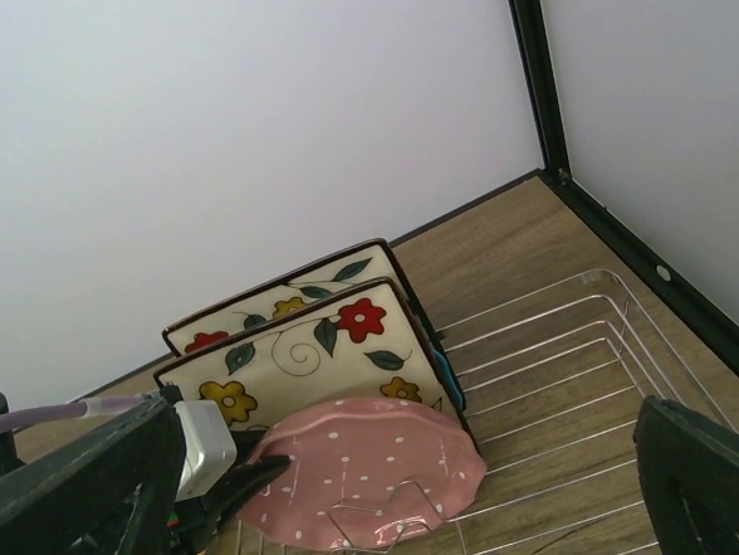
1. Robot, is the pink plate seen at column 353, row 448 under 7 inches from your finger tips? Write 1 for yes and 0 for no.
0
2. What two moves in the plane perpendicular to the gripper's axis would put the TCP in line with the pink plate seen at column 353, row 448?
left: 1.6 inches, then down: 8.8 inches
